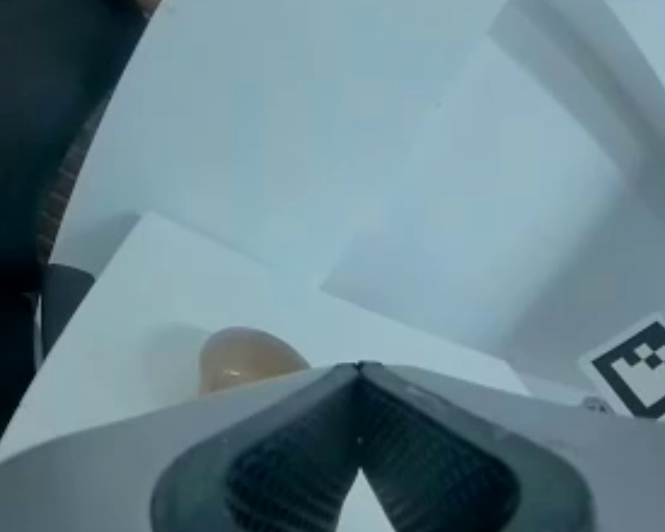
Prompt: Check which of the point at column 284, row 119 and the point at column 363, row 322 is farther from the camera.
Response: The point at column 363, row 322 sits farther back.

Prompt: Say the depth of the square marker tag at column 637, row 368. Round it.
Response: It's roughly 17 centimetres from the lens.

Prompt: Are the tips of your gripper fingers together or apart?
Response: The tips of your gripper fingers are together.

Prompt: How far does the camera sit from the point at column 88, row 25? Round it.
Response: The point at column 88, row 25 sits about 43 centimetres away.

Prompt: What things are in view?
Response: A rounded beige object, a marker tag, white surfaces, dark shapes at the left, and gripper fingers.

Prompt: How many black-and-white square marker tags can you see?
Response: You can see one black-and-white square marker tag.

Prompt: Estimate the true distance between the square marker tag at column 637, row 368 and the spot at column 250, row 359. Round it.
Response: Just about 31 centimetres.

